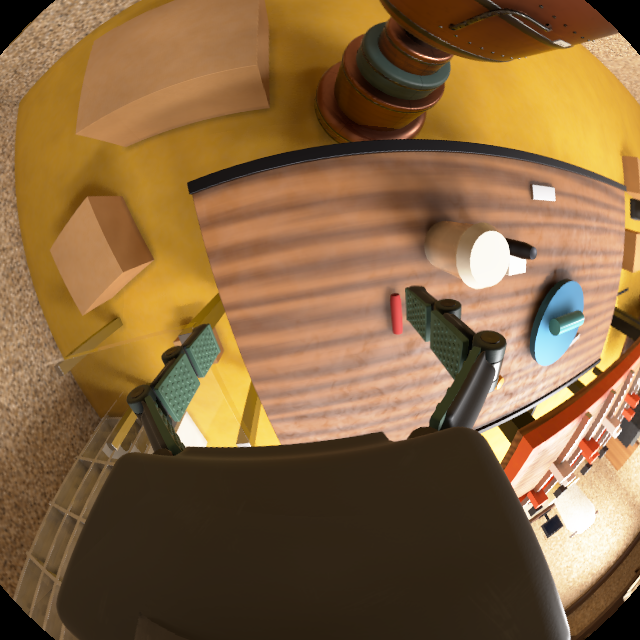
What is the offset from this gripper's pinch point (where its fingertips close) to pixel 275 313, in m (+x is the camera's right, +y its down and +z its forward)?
(-0.068, -0.012, 0.261)

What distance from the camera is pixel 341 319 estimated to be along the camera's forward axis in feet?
1.461

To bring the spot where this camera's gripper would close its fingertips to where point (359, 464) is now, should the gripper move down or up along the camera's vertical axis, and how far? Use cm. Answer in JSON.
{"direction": "down", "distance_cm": 2.5}

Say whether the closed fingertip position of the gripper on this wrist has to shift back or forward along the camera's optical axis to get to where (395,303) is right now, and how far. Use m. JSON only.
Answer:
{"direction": "forward", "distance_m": 0.250}

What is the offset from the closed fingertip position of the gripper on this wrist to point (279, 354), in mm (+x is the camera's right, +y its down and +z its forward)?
(-67, 64, 295)

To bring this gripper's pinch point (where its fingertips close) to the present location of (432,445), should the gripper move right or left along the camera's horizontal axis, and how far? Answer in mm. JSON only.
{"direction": "right", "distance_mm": 30}

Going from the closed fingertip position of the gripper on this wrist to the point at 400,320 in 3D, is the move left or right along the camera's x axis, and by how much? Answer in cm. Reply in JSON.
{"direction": "right", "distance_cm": 15.4}

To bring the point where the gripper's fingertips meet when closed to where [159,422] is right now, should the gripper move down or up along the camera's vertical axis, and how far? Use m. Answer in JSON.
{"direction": "down", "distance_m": 0.040}

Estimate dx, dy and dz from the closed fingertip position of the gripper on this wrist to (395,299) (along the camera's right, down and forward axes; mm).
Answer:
(139, -36, 248)

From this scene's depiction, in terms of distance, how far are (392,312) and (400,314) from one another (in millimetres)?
15

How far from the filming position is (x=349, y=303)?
1.425 ft

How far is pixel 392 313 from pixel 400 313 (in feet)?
0.047

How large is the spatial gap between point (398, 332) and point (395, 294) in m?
0.072

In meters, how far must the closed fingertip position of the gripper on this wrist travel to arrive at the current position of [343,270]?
0.258

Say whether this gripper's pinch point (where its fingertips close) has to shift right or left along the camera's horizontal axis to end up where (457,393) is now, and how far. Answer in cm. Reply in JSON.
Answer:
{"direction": "right", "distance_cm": 5.4}

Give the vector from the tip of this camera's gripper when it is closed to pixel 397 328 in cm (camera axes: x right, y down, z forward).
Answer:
(15.0, 1.5, 27.0)

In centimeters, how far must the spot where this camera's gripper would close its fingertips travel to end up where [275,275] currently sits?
25.5

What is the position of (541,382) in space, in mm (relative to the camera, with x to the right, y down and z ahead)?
(750, 212, 594)

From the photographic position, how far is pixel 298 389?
0.501 metres

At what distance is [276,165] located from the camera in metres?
0.323
